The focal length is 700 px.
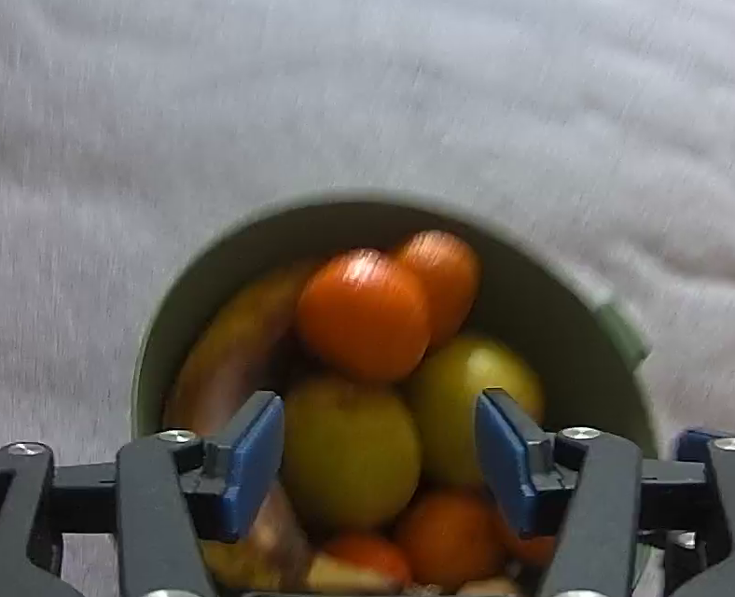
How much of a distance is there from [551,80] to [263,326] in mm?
332

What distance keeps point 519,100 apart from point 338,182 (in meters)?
0.165

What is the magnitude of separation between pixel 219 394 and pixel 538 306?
0.464 feet

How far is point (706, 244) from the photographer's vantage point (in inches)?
17.03

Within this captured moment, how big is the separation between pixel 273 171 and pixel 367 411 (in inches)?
6.63

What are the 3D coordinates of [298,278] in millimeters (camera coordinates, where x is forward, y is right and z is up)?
(273, -27, 8)

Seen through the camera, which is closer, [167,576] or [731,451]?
[167,576]

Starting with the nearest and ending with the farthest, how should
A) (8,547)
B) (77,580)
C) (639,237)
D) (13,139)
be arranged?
1. (8,547)
2. (77,580)
3. (13,139)
4. (639,237)

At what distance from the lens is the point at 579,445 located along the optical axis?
10.5 cm

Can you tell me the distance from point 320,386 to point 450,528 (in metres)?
0.076

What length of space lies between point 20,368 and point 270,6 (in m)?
0.299

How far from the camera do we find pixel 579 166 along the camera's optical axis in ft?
1.441

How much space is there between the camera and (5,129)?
0.329m

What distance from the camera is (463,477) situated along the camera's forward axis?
269 millimetres

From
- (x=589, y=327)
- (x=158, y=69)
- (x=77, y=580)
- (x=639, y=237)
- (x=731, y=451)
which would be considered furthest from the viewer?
(x=639, y=237)

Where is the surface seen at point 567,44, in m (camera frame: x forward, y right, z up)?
(0.519, 0.162, 0.203)

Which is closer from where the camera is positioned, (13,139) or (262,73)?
(13,139)

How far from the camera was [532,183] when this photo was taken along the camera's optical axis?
0.418m

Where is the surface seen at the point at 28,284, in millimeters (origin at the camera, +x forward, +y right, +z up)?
(291, -154, 4)

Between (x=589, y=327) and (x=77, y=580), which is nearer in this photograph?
(x=77, y=580)

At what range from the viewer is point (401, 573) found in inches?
9.37

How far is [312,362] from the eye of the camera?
261mm

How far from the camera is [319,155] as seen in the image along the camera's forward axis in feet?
1.251
